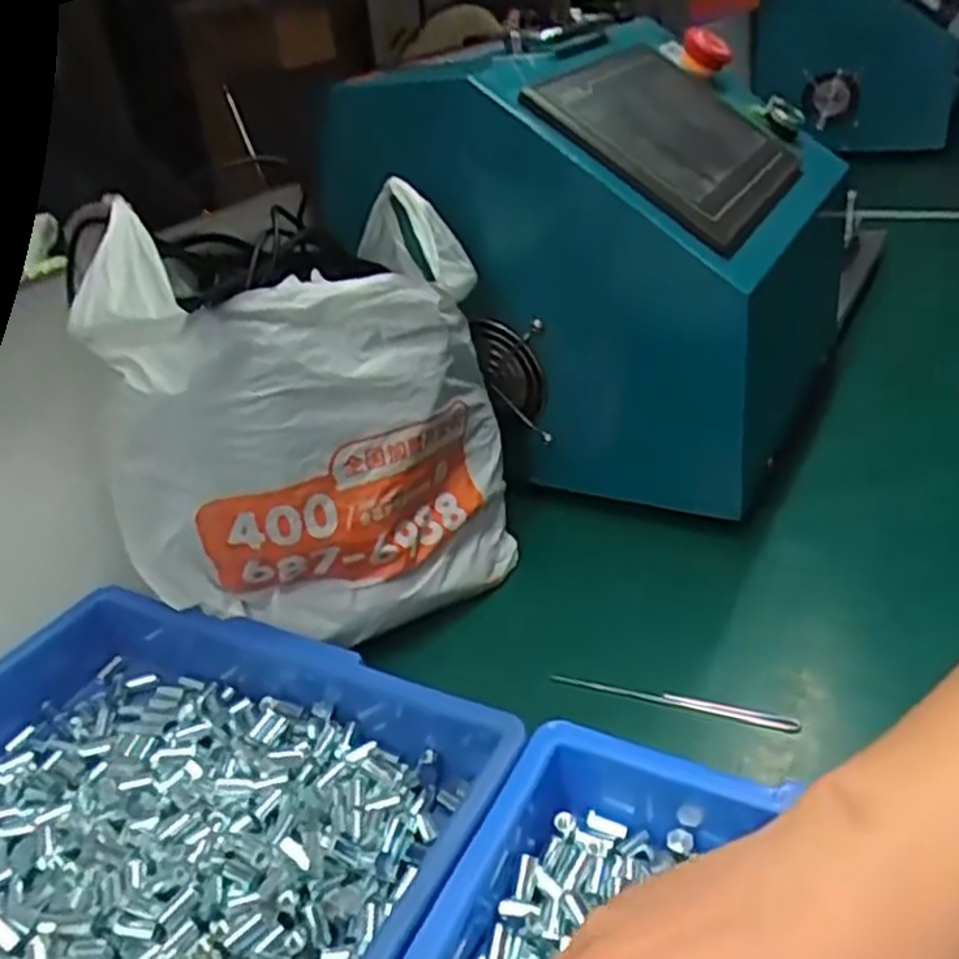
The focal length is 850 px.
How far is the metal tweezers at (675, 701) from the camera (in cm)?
44.4
